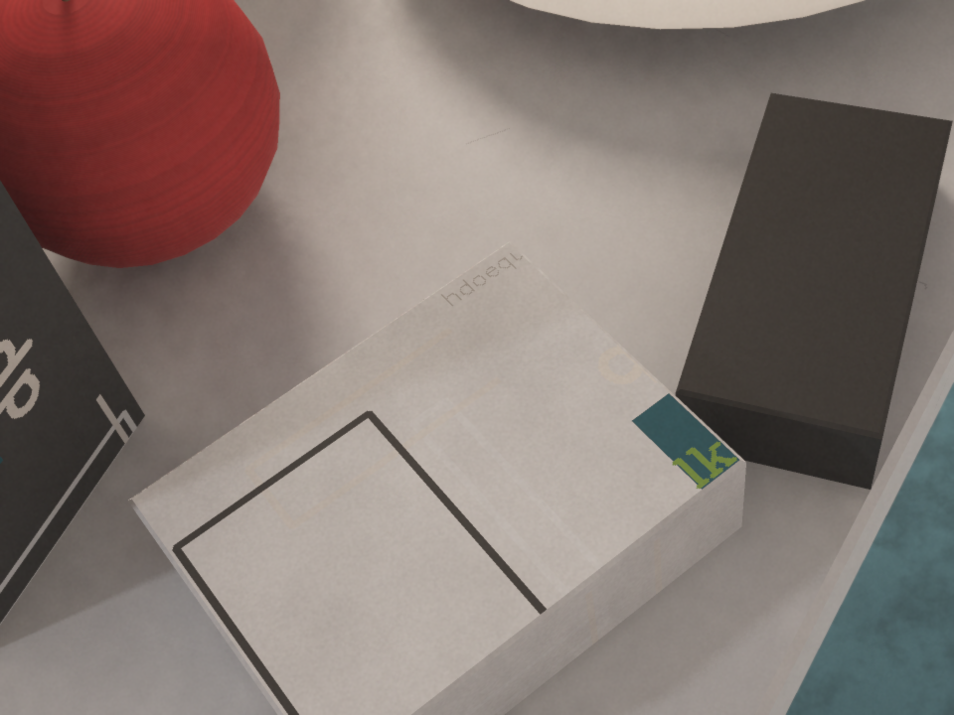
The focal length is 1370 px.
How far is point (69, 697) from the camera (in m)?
0.27
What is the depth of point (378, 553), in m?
0.24
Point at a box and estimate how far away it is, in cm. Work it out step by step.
Position in the image: (446, 505)
Endpoints: (239, 660), (650, 373)
Apparent size = √((650 - 239)² + (660 - 373)²) = 501 px
Real size ≈ 9.1 cm
Depth = focal length × real size / apparent size = 1370 × 9.1 / 501 = 24.9 cm
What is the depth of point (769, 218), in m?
0.28
